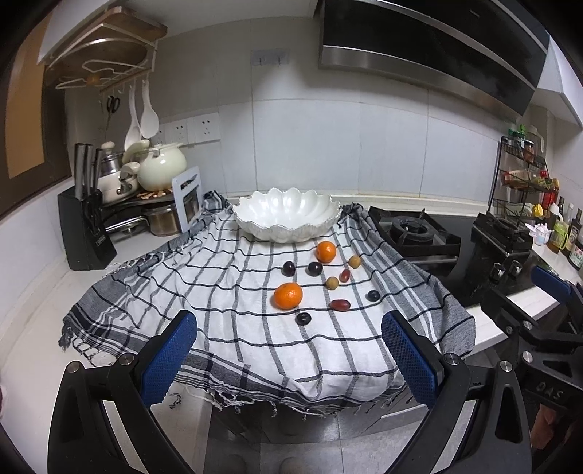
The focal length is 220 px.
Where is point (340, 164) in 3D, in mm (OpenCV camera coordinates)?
(167, -270, 679)

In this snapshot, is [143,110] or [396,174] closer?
[143,110]

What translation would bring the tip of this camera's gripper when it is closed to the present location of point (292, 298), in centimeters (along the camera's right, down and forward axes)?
(0.5, 4.4, 21.2)

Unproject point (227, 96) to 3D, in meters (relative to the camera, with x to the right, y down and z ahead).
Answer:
(-0.189, -0.463, 0.554)

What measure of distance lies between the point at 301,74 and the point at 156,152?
478mm

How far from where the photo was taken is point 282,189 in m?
0.72

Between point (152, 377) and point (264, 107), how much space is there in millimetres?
702

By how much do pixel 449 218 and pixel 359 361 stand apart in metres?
0.69

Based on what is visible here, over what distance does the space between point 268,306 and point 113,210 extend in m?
0.72

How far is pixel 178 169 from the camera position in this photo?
55.8 centimetres

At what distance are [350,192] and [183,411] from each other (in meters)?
0.74

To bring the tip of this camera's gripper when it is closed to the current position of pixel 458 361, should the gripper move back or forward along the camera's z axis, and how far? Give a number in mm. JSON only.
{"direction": "back", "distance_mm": 71}

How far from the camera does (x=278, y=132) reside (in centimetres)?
62.4

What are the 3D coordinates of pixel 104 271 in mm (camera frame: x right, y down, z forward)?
(-489, 64, 443)

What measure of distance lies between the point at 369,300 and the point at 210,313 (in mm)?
273

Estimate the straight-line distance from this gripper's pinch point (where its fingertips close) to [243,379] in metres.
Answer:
0.18

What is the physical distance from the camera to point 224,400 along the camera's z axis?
0.26m

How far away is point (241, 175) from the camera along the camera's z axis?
69.3 centimetres

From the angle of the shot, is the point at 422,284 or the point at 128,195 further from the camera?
the point at 128,195

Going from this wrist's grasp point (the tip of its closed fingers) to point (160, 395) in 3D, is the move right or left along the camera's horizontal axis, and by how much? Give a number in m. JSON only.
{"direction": "left", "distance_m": 0.052}

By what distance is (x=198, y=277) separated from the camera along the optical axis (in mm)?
430

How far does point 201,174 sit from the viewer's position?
68.5 centimetres

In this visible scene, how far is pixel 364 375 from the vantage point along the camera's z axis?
0.814 feet

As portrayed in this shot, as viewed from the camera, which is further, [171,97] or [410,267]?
[171,97]

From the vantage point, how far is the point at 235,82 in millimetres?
533

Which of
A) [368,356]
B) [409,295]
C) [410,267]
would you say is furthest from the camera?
[410,267]

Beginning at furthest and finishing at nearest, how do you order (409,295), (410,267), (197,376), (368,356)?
1. (410,267)
2. (409,295)
3. (368,356)
4. (197,376)
